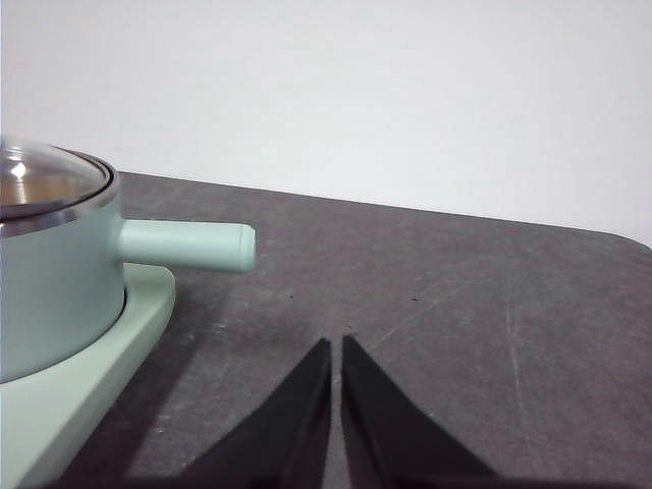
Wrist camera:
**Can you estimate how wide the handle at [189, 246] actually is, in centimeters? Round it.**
The handle at [189, 246]: about 3 centimeters.

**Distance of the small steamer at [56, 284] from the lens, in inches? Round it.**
Approximately 9 inches.

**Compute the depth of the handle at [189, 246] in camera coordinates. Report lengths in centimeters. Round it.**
27 centimeters from the camera.

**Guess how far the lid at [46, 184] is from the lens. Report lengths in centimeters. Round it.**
It's 31 centimeters away.

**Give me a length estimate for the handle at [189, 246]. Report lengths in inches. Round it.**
About 3 inches.

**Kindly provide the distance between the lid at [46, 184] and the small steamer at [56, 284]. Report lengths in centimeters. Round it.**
Just about 11 centimeters.

